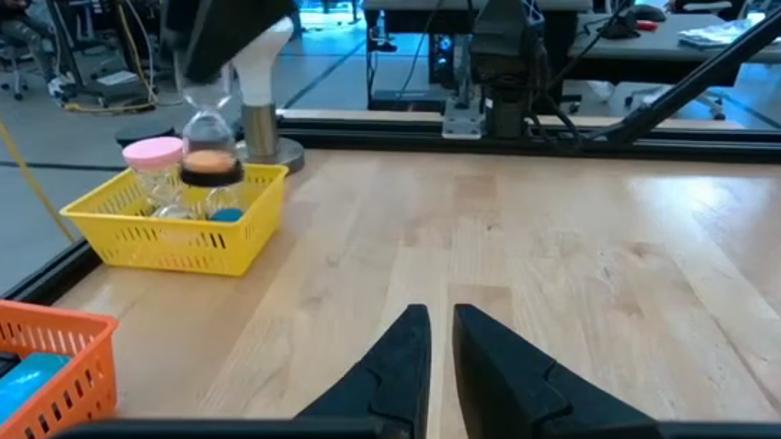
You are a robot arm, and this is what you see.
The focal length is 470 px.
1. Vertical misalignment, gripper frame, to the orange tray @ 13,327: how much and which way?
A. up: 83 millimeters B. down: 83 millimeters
B.
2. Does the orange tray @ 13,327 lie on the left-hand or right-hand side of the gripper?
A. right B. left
B.
